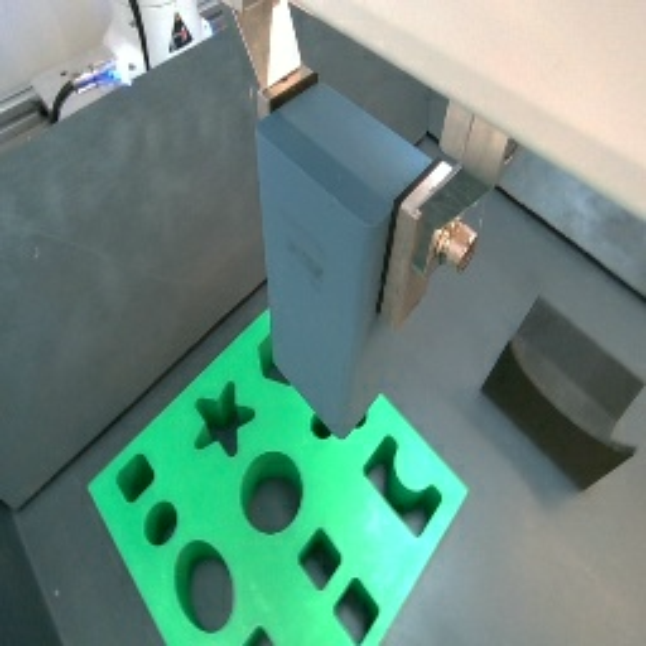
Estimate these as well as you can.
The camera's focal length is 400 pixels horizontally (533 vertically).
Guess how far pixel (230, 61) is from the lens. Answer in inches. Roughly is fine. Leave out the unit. 15
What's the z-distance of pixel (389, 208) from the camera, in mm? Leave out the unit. 107
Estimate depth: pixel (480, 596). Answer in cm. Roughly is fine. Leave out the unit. 34
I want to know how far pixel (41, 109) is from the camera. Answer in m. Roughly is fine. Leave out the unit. 0.65
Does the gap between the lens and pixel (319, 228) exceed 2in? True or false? True.
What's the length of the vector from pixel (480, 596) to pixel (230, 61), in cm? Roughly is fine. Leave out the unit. 44
